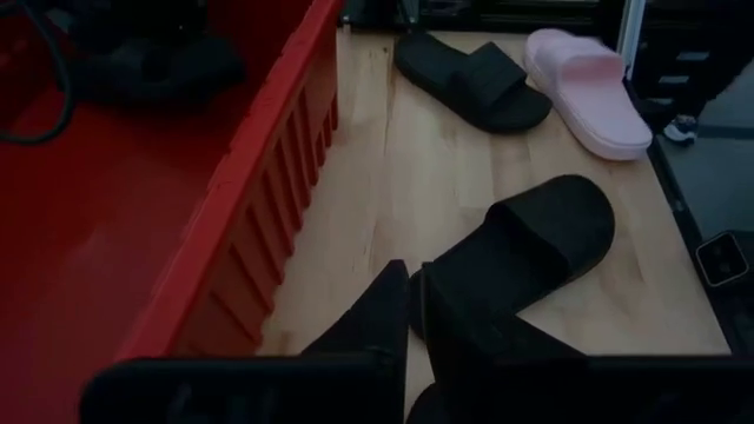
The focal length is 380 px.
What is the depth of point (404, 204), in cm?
43.3
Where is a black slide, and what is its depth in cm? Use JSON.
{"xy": [475, 81], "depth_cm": 48.8}
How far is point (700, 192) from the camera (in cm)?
44.0
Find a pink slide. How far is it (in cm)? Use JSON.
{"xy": [574, 68], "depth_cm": 51.4}
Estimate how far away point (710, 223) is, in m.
0.42
